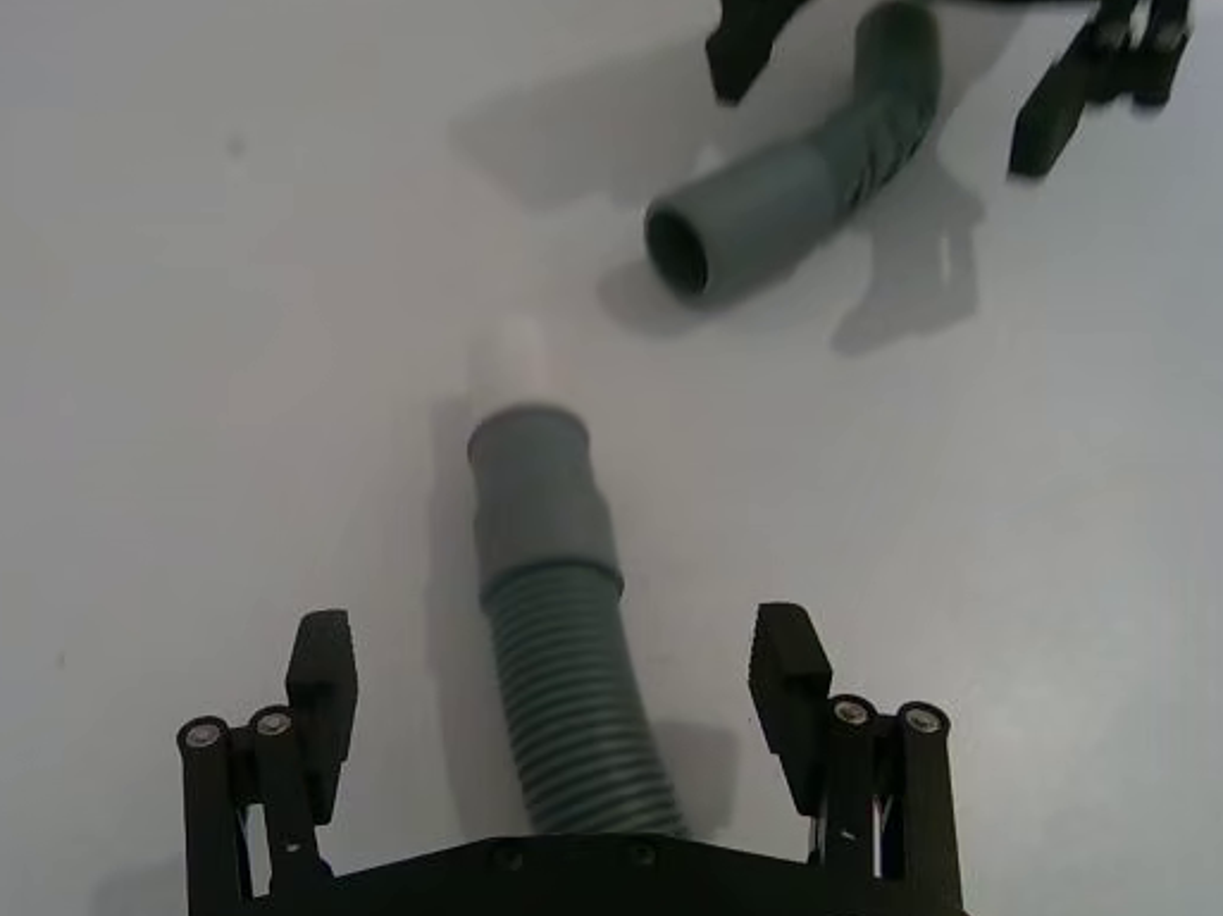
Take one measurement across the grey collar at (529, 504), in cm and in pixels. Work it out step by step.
Physical size ≈ 2.6 cm
Edges: (474, 509), (600, 499)
Size in pixels = √((600 - 474)² + (509 - 499)²) = 126 px
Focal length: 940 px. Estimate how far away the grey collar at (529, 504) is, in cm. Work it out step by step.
Distance from the camera = focal length × physical size / size in pixels = 940 × 2.6 / 126 = 19.4 cm
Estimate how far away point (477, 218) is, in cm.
26.6
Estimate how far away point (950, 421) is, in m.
0.234
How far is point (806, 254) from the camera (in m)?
0.256
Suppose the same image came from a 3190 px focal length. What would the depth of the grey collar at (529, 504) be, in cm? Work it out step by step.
Distance from the camera = focal length × physical size / size in pixels = 3190 × 2.6 / 126 = 65.8 cm
